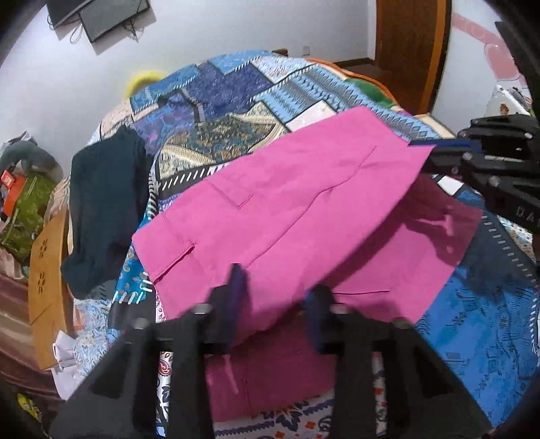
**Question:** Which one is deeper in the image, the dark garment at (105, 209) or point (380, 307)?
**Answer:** The dark garment at (105, 209).

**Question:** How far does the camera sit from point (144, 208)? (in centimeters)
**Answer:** 24.0 cm.

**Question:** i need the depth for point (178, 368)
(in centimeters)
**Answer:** 4.4 cm.

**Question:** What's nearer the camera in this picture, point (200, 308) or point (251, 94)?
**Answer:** Point (200, 308).

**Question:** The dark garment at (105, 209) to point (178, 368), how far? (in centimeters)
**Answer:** 31.2 cm.

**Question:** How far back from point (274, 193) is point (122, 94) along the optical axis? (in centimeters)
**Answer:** 72.4 cm.

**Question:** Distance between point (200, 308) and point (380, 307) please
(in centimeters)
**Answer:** 11.1 cm.

